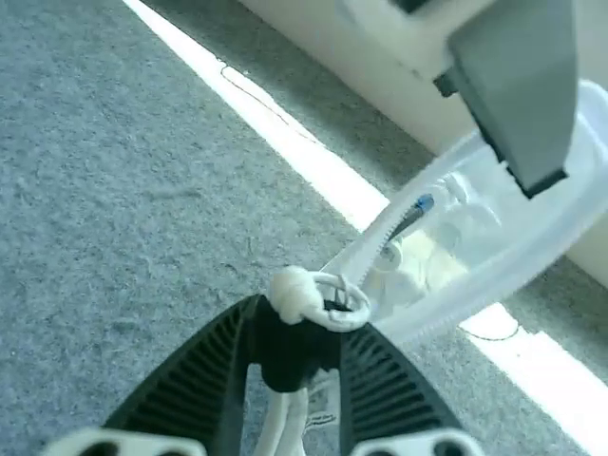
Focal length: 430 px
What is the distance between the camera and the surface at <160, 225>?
Approx. 314 millimetres.

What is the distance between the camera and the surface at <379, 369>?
Approx. 95 millimetres.

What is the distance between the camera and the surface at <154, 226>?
Approx. 311 millimetres.

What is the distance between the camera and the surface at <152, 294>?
Approx. 276 millimetres.

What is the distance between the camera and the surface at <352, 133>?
Approx. 489 millimetres.

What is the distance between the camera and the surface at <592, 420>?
Approx. 332 millimetres.

